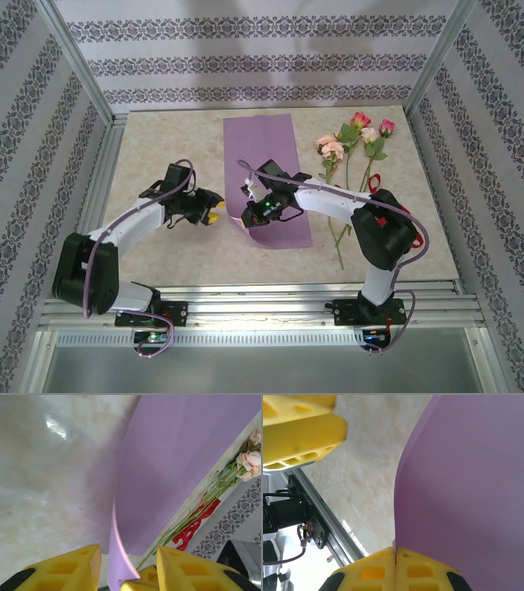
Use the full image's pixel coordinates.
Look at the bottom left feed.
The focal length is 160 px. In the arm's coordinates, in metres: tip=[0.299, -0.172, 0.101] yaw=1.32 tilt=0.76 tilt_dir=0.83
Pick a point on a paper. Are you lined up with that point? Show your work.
Paper: at (122, 566)
Where the gripper would land if lowered vertically: (66, 479)
Offset right in the image ≈ 0.005 m
Offset up in the image ≈ -0.062 m
Image right, in the arm's axes = (cos(yaw), sin(yaw)) = (cos(1.32), sin(1.32)) = (0.248, 0.969)
Image up, in the arm's axes = (-sin(yaw), cos(yaw)) = (-0.969, 0.248)
Move = offset right × image right + offset up × image up = 0.005 × (0.248, 0.969) + (-0.062) × (-0.969, 0.248) = (0.061, -0.011) m
Target = tip + move = (0.299, -0.172) + (0.061, -0.011) = (0.360, -0.183) m
Distance to move = √(0.061² + (-0.011)²) = 0.062 m
Lined up (within 0.02 m)? 0.062 ≥ 0.02, so no
